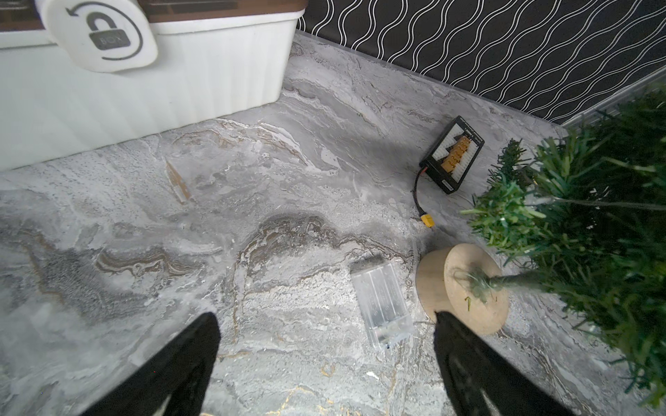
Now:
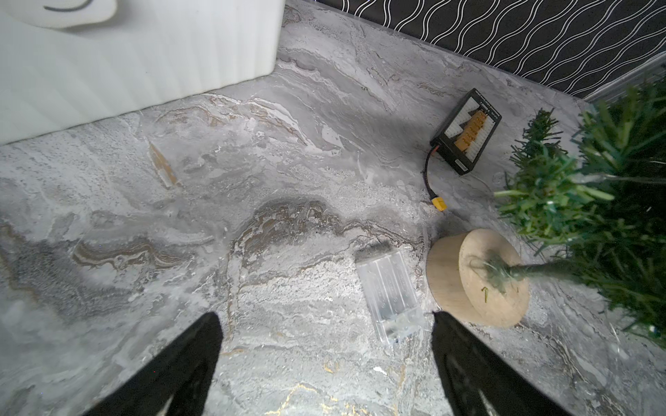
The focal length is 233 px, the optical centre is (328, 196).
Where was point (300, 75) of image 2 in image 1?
[302, 102]
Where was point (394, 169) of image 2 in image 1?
[386, 188]
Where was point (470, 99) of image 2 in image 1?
[456, 125]
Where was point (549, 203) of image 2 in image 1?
[502, 219]
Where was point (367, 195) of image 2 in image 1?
[361, 211]
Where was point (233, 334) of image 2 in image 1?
[238, 338]
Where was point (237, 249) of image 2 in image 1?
[243, 259]
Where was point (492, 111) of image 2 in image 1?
[475, 136]
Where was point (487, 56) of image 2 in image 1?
[471, 86]
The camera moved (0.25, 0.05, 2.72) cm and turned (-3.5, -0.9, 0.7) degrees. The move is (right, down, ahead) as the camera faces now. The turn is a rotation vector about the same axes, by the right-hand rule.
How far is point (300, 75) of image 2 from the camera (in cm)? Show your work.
Same point in image 1: (302, 102)
Lens distortion: small, but non-square pixels can throw off triangulation
Depth: about 31.5 cm
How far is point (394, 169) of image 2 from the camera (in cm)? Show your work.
Same point in image 1: (386, 188)
Lens distortion: small
With the camera's turn undone = (386, 188) rotated by (3.5, 0.9, -0.7) degrees = (390, 173)
Shift in x = 390 - 394 = -4 px, too small to triangulate
Depth: about 31.5 cm
